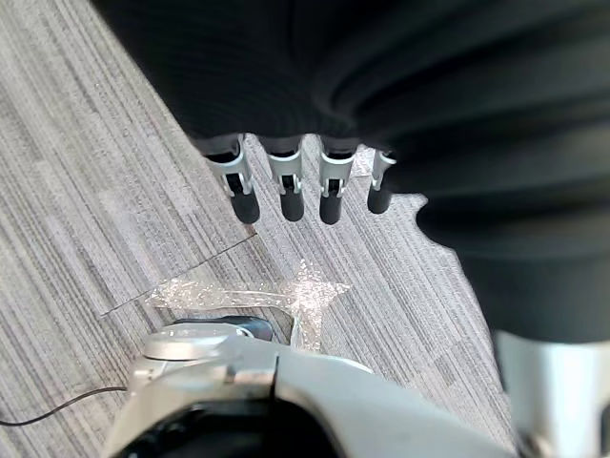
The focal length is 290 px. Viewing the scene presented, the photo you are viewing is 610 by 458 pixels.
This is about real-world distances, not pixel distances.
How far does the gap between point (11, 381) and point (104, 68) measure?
587 millimetres

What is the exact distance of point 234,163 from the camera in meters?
0.13

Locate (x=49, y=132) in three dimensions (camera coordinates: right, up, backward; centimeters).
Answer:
(-48.1, 19.2, -52.3)

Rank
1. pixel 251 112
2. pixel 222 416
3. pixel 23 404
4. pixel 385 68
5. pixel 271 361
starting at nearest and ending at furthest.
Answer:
1. pixel 385 68
2. pixel 251 112
3. pixel 222 416
4. pixel 271 361
5. pixel 23 404

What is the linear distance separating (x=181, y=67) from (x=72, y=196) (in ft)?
2.00

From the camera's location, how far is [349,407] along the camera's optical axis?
0.12 m

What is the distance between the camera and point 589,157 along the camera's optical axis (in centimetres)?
5.0

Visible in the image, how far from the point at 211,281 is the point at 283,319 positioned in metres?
0.15

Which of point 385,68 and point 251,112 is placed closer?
point 385,68

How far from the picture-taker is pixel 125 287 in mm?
530

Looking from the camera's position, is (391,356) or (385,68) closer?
(385,68)

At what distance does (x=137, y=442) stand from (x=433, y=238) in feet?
0.52

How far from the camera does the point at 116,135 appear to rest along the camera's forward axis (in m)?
0.54

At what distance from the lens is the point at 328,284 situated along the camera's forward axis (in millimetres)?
561

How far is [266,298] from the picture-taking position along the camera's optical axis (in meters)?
0.55

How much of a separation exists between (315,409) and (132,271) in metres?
0.53

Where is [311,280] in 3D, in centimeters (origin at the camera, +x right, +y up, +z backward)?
(-0.4, -8.1, -55.7)

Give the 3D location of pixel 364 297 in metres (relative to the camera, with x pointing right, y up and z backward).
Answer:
(0.102, -0.117, -0.569)

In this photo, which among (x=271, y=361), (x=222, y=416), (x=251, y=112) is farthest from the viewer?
(x=271, y=361)

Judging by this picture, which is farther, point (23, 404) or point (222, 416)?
point (23, 404)

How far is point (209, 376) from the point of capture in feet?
0.51

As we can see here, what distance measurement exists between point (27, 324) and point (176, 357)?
0.43 metres

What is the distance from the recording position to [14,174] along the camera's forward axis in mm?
513
